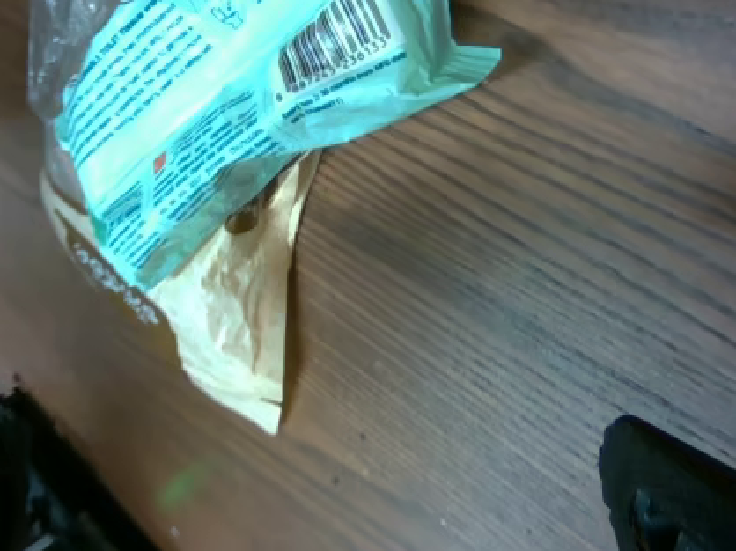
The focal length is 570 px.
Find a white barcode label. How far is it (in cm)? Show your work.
Location: (353, 34)
Endpoints: (279, 63), (390, 6)
Span in pixels = √((390 − 279)² + (63 − 6)²) = 125 px
Physical span ≈ 2.5 cm
Depth = focal length × physical span ÷ span in pixels = 570 × 2.5 ÷ 125 = 11.4 cm
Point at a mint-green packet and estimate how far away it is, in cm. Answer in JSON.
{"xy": [277, 48], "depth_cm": 12.5}
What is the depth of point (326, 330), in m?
0.20
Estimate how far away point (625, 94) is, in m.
0.12
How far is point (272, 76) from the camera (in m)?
0.12
